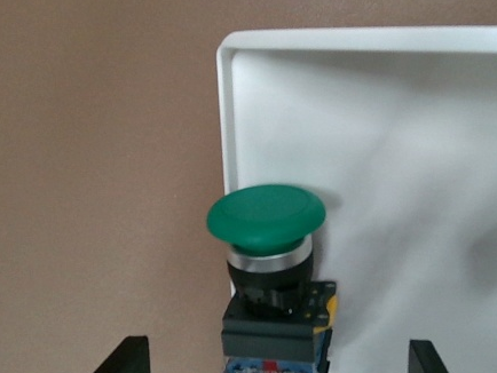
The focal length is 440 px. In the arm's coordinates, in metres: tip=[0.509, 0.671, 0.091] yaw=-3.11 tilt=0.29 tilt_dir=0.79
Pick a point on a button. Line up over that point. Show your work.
Button: at (271, 300)
Going straight down, the gripper lands at: (282, 350)
Gap right in the picture ≈ -0.001 m
Gap up in the picture ≈ 0.025 m
Picture right, in the arm's axes = (cos(yaw), sin(yaw)) = (cos(-3.11), sin(-3.11)) = (-1.000, -0.032)
Picture up, in the arm's axes = (-sin(yaw), cos(yaw)) = (0.032, -1.000)
Move = gap right × picture right + gap up × picture up = -0.001 × (-1.000, -0.032) + 0.025 × (0.032, -1.000) = (0.002, -0.025) m
Goal = tip + move = (0.509, 0.671) + (0.002, -0.025) = (0.511, 0.646) m
Distance to move = √(0.002² + (-0.025)²) = 0.025 m
Lined up before the move (within 0.02 m)? 0.025 ≥ 0.02, so no
